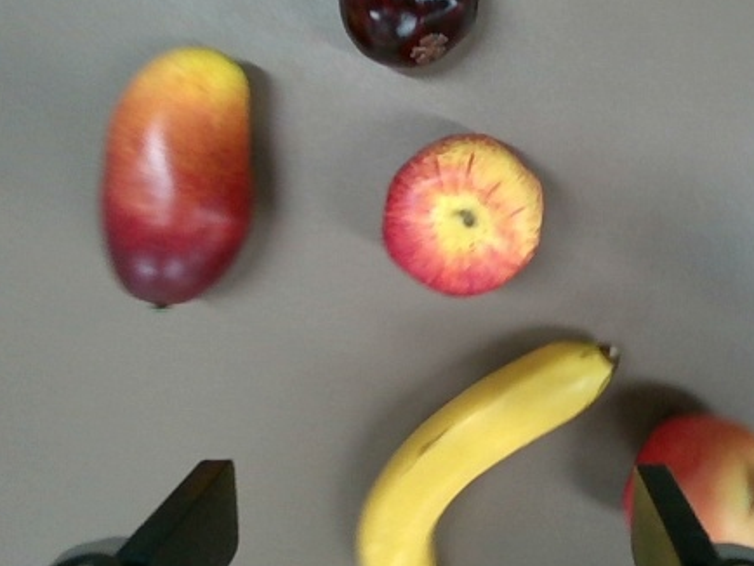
**Question:** Tell me the width of the apple @ (464, 202) in the real world.
**Answer:** My estimate is 6.7 cm.

**Question:** Tell me the width of the mango-like fruit in the real world.
**Answer:** roughly 6.3 cm

**Question:** How long is the mango-like fruit?
**Answer:** I'd guess 11.6 cm.

